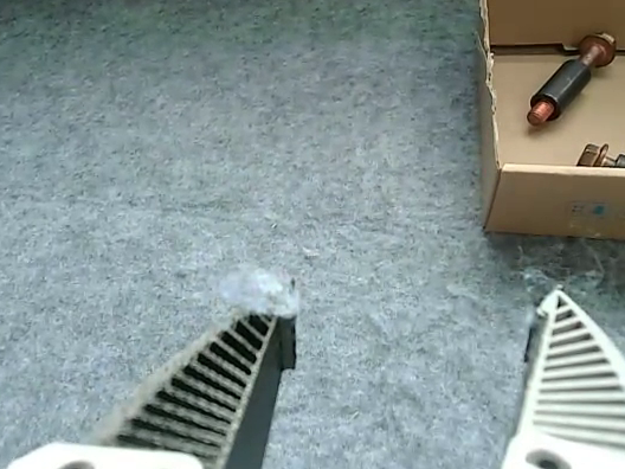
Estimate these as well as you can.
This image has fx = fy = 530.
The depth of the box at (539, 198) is 9.1 inches.
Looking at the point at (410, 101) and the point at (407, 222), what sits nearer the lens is the point at (407, 222).
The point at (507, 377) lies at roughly 8.9 inches from the camera.
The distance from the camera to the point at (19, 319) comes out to 10.8 inches.
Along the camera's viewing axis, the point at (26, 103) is 14.2 inches out.
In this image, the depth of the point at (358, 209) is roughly 11.0 inches.
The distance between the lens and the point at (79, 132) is 13.3 inches.
